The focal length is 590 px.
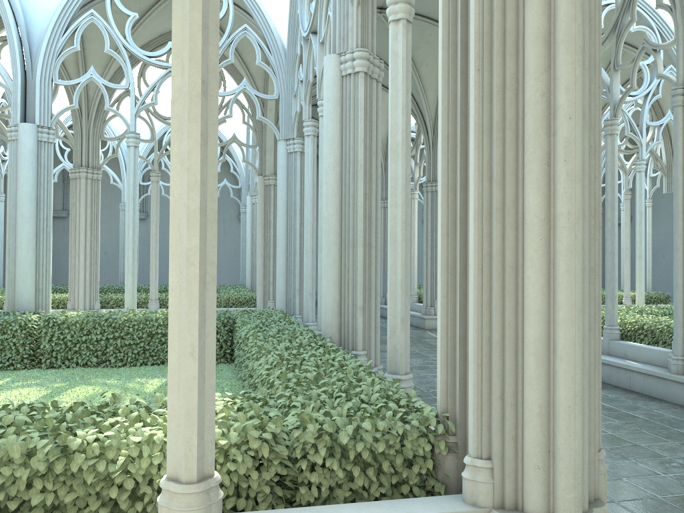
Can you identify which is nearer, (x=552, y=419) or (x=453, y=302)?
(x=552, y=419)

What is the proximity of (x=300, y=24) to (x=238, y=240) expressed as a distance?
744 inches

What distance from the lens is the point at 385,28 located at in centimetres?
1478

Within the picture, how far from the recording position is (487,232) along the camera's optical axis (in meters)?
2.84

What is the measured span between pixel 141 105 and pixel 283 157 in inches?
105

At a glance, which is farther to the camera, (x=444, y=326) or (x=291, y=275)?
(x=291, y=275)

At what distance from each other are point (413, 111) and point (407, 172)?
1258cm

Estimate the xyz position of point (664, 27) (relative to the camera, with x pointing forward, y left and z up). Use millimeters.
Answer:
(12890, -7013, 4993)

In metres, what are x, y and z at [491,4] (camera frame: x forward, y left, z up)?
(2.86, -0.72, 1.22)

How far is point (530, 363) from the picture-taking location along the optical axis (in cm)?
272

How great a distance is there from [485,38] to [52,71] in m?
9.54

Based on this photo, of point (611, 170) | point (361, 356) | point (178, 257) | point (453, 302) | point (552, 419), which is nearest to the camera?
point (178, 257)

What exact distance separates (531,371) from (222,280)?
25904mm

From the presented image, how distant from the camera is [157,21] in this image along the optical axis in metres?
14.2

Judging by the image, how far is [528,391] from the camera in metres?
2.73

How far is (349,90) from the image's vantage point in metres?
6.50

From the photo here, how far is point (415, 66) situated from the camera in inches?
613

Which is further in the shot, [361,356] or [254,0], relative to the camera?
[254,0]

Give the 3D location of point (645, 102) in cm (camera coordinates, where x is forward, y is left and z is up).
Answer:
(1286, -659, 334)

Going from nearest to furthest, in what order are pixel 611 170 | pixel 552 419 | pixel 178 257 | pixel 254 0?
pixel 178 257 < pixel 552 419 < pixel 611 170 < pixel 254 0

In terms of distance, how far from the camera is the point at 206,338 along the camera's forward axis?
8.39 ft

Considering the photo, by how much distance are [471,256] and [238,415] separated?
142 cm

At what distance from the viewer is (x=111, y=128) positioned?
75.4 feet
